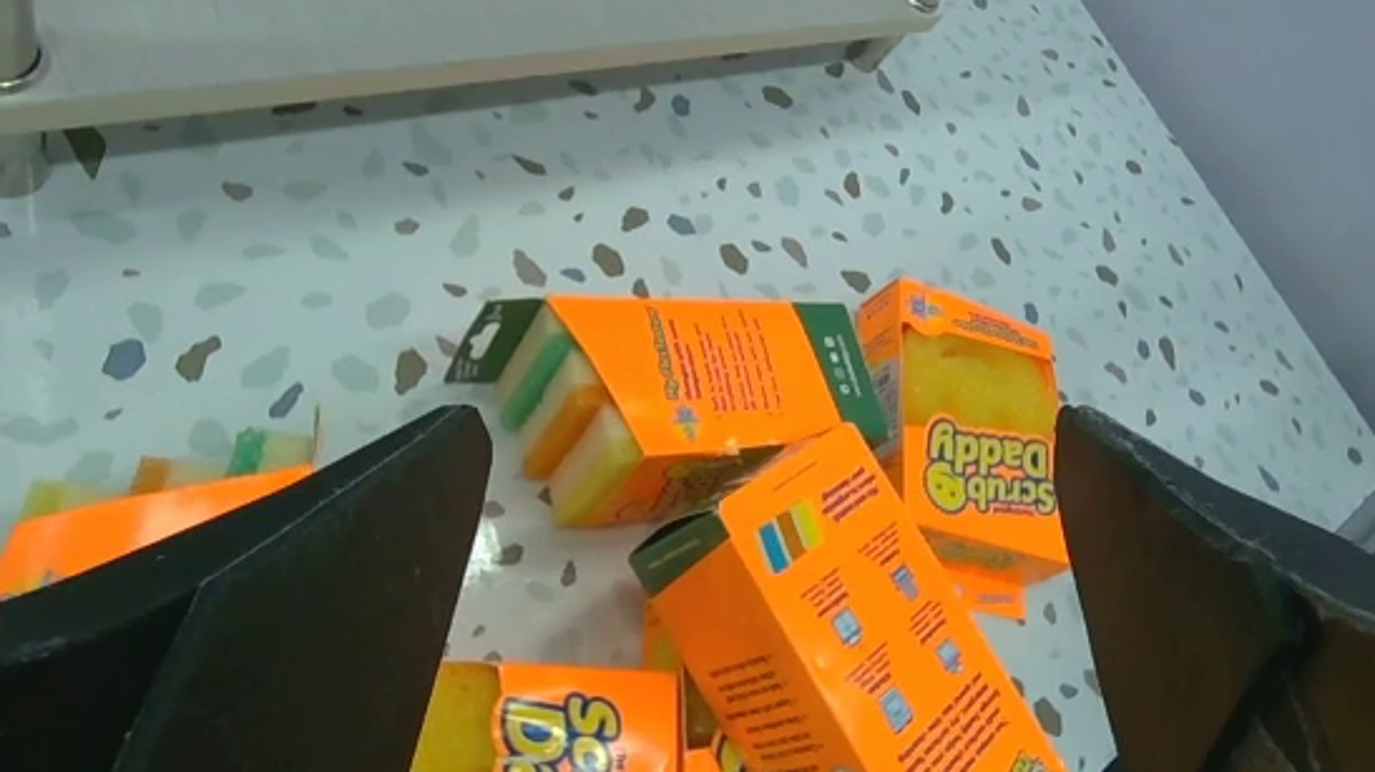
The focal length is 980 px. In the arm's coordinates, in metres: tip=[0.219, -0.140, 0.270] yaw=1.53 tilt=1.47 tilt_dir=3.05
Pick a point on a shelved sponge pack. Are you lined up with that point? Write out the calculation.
Shelved sponge pack: pixel (639, 403)
Going straight down, the gripper lands at: (409, 719)
Error right in the picture ≈ 0.044 m
Error up in the picture ≈ 0.099 m
Picture right, in the arm's axes = (cos(yaw), sin(yaw)) = (cos(1.53), sin(1.53)) = (0.041, 0.999)
Picture up, in the arm's axes = (-sin(yaw), cos(yaw)) = (-0.999, 0.041)
Move = error right × picture right + error up × picture up = 0.044 × (0.041, 0.999) + 0.099 × (-0.999, 0.041) = (-0.097, 0.048) m
Target = tip + move = (0.219, -0.140) + (-0.097, 0.048) = (0.122, -0.092) m
Length of the move = √((-0.097)² + 0.048²) = 0.108 m
Lined up (within 0.02 m)? 0.108 ≥ 0.02, so no
